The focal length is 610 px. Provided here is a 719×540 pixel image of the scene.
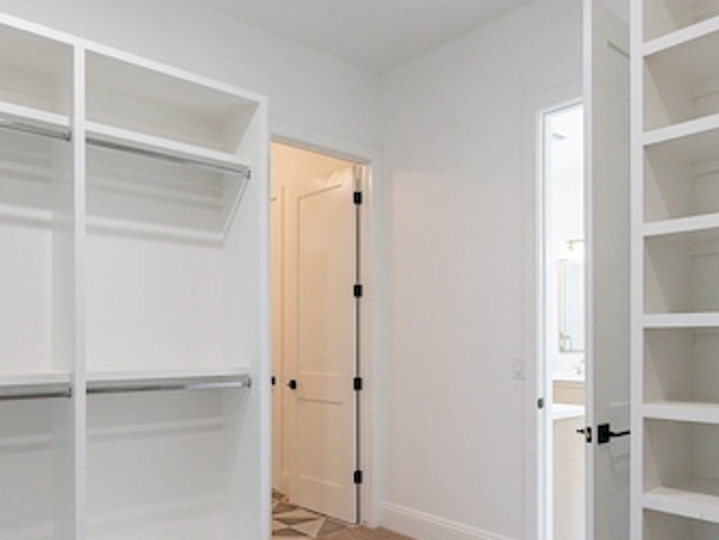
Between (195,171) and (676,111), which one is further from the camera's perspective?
(195,171)

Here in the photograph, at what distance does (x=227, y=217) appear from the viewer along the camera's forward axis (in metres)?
3.30

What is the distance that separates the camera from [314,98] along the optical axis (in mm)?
3922

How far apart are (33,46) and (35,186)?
0.57 meters

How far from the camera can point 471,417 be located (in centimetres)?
346

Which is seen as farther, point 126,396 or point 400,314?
point 400,314

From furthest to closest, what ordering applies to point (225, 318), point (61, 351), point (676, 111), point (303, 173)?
point (303, 173), point (225, 318), point (61, 351), point (676, 111)

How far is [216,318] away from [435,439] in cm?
149

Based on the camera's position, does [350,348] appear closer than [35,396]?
No

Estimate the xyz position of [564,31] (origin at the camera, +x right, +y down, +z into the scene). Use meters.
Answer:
(1.05, -1.19, 3.22)

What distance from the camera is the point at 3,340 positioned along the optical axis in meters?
2.68

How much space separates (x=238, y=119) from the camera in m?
3.24

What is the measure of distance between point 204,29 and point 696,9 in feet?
7.96

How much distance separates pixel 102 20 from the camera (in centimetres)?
316

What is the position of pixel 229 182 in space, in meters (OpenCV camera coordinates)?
(-0.66, -0.43, 3.28)

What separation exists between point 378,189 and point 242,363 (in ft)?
5.39

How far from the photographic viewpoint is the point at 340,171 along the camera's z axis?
4386 millimetres

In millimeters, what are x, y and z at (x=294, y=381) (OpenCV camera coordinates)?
(-484, 863, 4642)

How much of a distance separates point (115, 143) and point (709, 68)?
2312 millimetres

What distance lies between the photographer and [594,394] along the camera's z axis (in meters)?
2.07

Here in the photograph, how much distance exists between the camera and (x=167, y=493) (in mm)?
3033

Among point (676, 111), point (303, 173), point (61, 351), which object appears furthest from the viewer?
point (303, 173)

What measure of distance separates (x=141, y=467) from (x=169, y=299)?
0.84m
